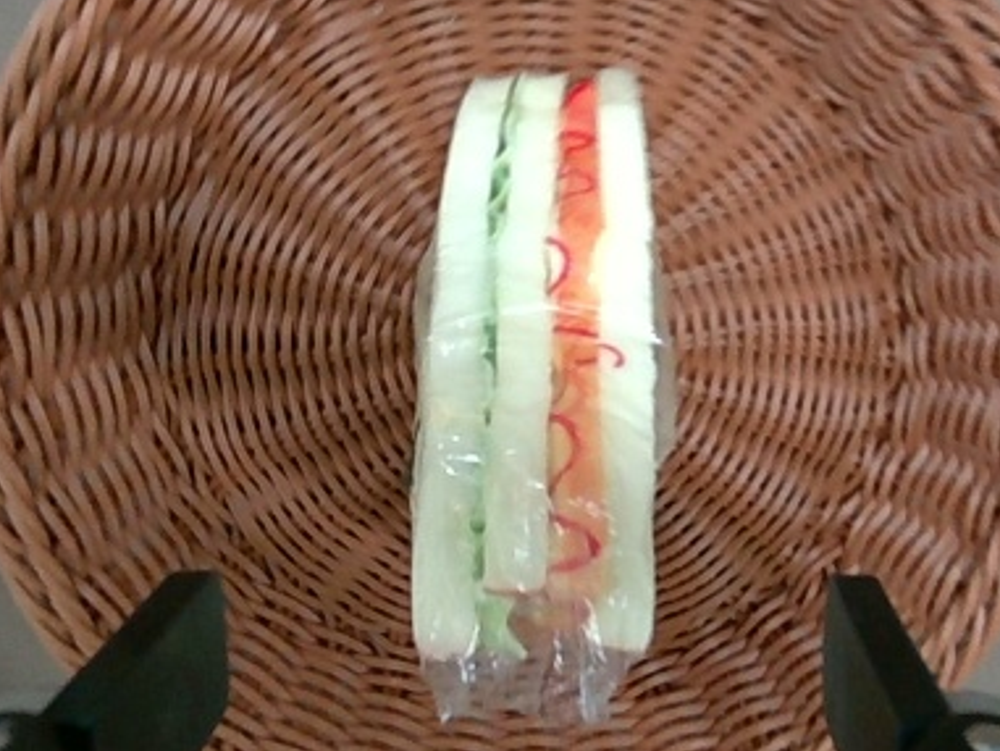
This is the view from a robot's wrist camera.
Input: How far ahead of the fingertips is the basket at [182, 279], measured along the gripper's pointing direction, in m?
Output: 0.138 meters in the pointing direction.
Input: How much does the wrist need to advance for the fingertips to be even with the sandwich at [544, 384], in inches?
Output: Around 2.5 inches forward.
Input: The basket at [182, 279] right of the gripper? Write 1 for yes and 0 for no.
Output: 0
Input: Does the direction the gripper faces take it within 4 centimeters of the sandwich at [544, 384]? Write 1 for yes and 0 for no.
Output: 1
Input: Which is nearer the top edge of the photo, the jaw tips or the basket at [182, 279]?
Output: The basket at [182, 279] is closer to the top edge than the jaw tips.
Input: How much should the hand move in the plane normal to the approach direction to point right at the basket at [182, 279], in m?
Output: Move 0.111 meters left and 0.026 meters up.
